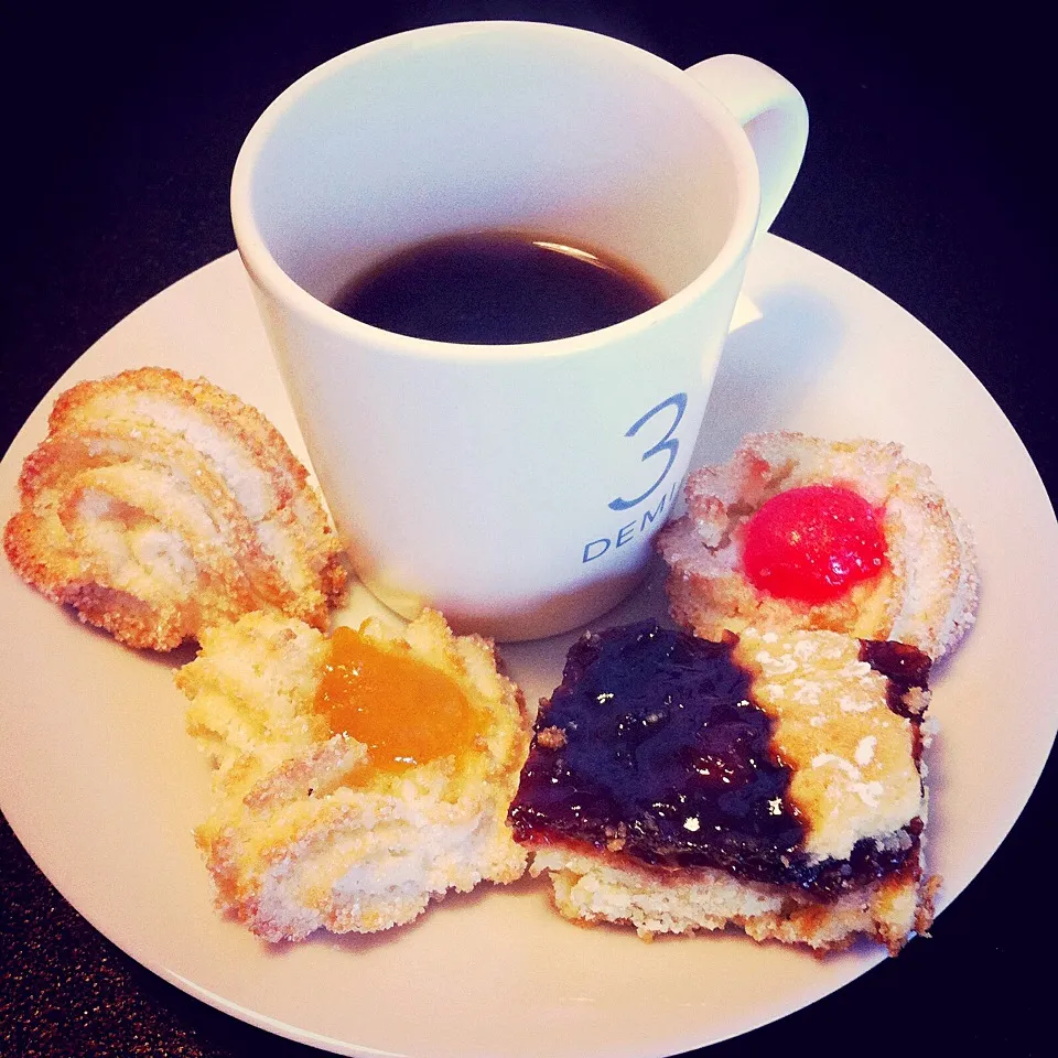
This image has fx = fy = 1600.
1. Tell me the width of the almond cookie at pixel column 352, row 769 in the real world. Measure in cm. A rough figure will do. Answer in a sentence.
Measured across, the almond cookie at pixel column 352, row 769 comes to 4 centimetres.
2. Could you tell me the width of the red glazed cherry at pixel column 813, row 543 in cm? A rough figure will do. Answer in a sentence.
Edge to edge, the red glazed cherry at pixel column 813, row 543 spans 2 centimetres.
3. what length is the rim of coffee cup
Measure in cm. A rough figure will do. Answer in a sentence.
The longest visible dimension of the rim of coffee cup is 6 centimetres.
4. Can I get the width of the jam bar pastry at pixel column 734, row 785 in cm? A rough figure will do. Answer in a sentence.
The true width of the jam bar pastry at pixel column 734, row 785 is 5 centimetres.
